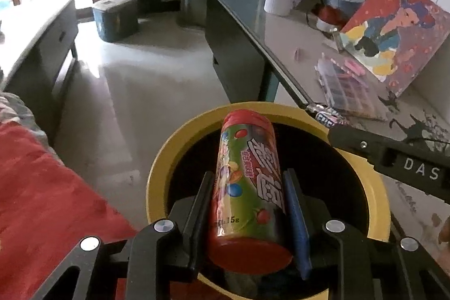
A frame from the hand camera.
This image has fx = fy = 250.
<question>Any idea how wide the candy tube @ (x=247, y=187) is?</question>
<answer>0.028 metres</answer>
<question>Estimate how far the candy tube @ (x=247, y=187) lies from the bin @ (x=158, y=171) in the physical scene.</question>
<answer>0.178 metres</answer>
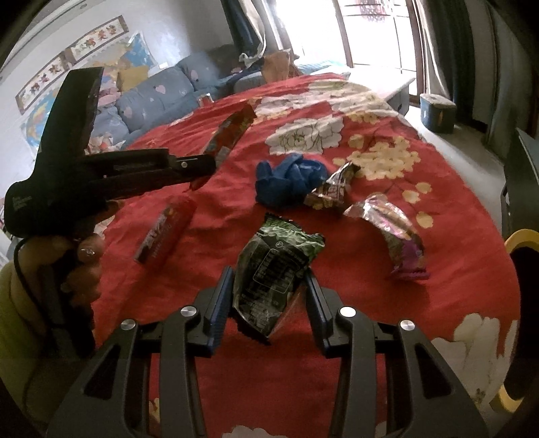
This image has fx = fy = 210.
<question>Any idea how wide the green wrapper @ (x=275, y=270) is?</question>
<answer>0.037 metres</answer>
